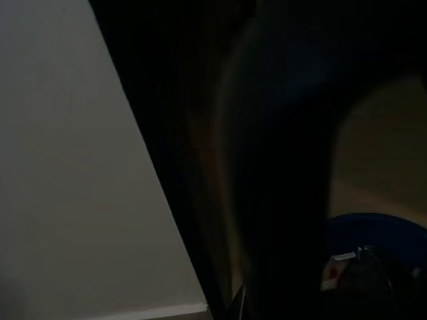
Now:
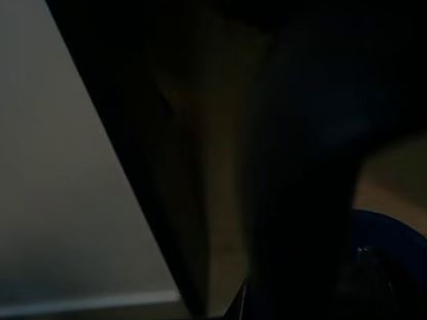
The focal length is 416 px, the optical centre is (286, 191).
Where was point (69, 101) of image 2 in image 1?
[110, 122]
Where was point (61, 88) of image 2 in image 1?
[103, 111]
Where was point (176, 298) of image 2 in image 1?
[204, 309]
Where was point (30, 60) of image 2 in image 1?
[78, 88]
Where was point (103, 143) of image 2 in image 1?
[138, 159]
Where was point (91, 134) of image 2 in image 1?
[128, 151]
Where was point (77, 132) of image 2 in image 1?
[116, 151]
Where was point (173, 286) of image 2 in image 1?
[202, 298]
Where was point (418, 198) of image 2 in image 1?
out of view
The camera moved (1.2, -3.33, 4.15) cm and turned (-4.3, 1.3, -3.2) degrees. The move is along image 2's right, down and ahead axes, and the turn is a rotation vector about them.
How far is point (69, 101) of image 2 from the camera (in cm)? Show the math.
Same point in image 1: (110, 122)
Lens distortion: small
Corrected for the turn = (110, 122) rotated by (4.3, -1.3, 3.2) degrees = (101, 78)
Shift in x = 101 - 69 = 32 px
Pixels from centre = 101 - 286 = -185 px
Depth = (focal length × move right - pixels from centre × move ahead) / shift = (416 × 1.2 - (-185) × 4.15) / 32 = (499.2 - (-767.75)) / 32 = 1266.95 / 32 = 39.6 cm
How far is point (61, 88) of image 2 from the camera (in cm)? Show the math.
Same point in image 1: (103, 111)
Lens distortion: small
Corrected for the turn = (103, 111) rotated by (4.3, -1.3, 3.2) degrees = (94, 66)
Shift in x = 94 - 61 = 33 px
Pixels from centre = 94 - 286 = -192 px
Depth = (focal length × move right - pixels from centre × move ahead) / shift = (416 × 1.2 - (-192) × 4.15) / 33 = (499.2 - (-796.8)) / 33 = 1296 / 33 = 39.3 cm
